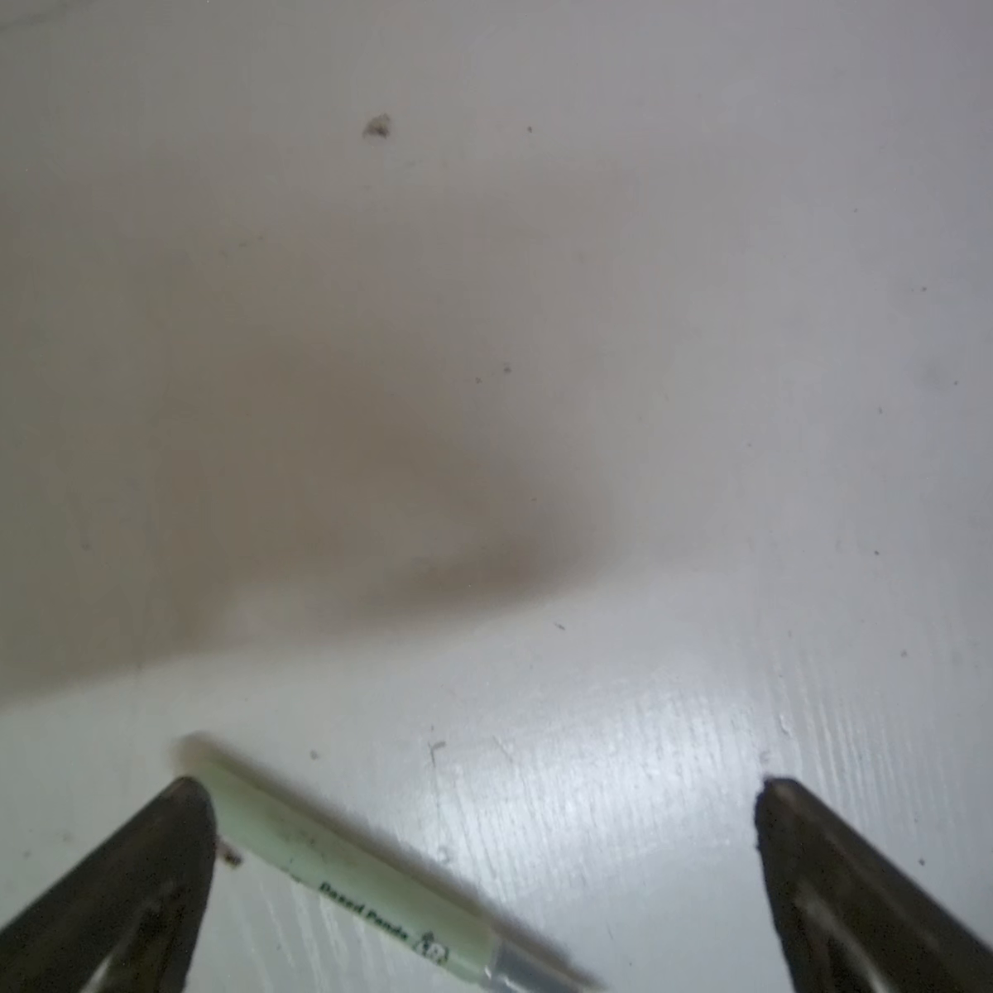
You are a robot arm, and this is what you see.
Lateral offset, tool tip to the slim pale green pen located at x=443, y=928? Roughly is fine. left by 1 centimeter
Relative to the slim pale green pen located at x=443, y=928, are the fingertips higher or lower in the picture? higher
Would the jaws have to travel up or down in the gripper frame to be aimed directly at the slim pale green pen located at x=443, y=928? down
